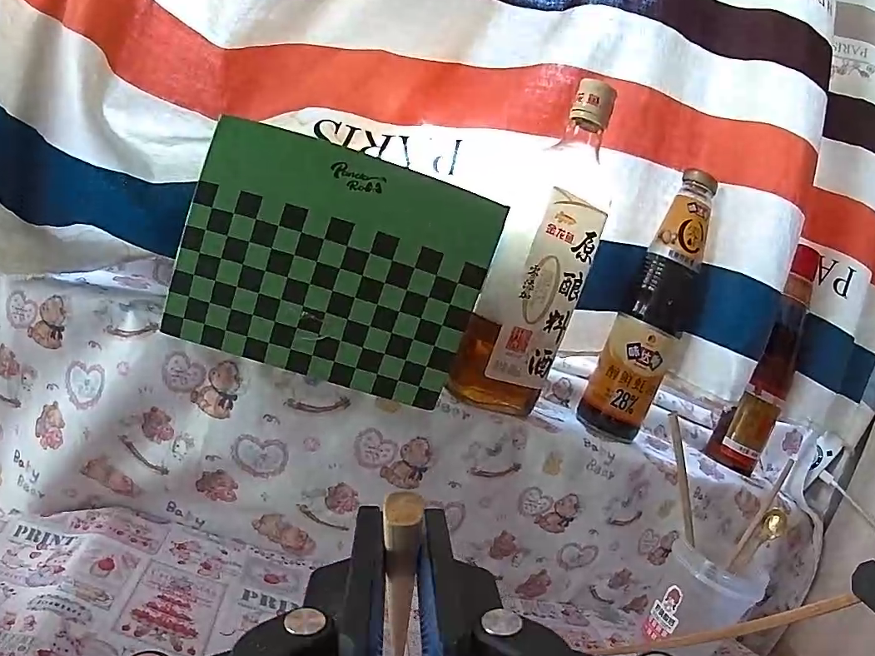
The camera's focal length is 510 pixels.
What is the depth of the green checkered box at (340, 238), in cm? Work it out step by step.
Actual size ≈ 13.0 cm
Edge pixels: (297, 373), (367, 154)
Apparent size = √((367 − 297)² + (373 − 154)²) = 230 px
Depth = focal length × actual size ÷ apparent size = 510 × 13.0 ÷ 230 = 28.8 cm
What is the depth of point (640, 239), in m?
0.385
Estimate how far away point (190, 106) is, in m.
0.299
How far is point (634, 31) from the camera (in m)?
0.305
